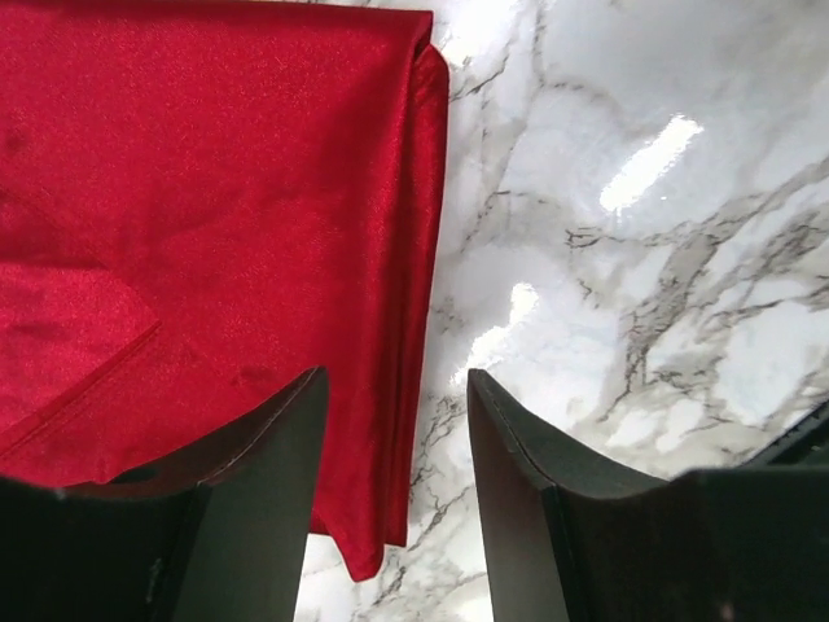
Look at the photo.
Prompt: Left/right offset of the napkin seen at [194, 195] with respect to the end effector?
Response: 0.082 metres left

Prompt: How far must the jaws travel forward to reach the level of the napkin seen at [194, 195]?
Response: 0.084 metres

